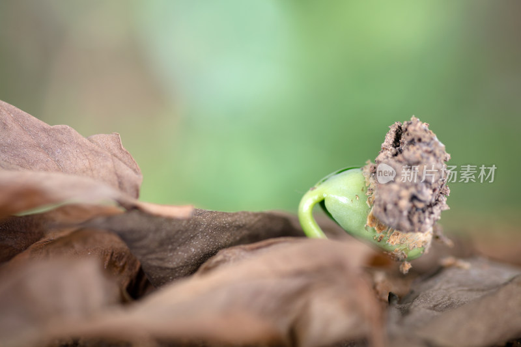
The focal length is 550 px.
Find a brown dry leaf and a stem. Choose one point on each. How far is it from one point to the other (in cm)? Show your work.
Brown dry leaf: pixel (190, 237), depth ≈ 8.2 cm
Stem: pixel (309, 213), depth ≈ 9.1 cm
Offset across the image ≈ 1.9 cm
Depth offset = 9.1 - 8.2 = 0.9 cm
Distance = sqrt(offset across the image^2 + depth offset^2) = sqrt(1.9^2 + 0.9^2) = 2.1 cm
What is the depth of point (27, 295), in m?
0.058
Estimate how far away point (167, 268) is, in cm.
7.9
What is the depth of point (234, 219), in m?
0.087
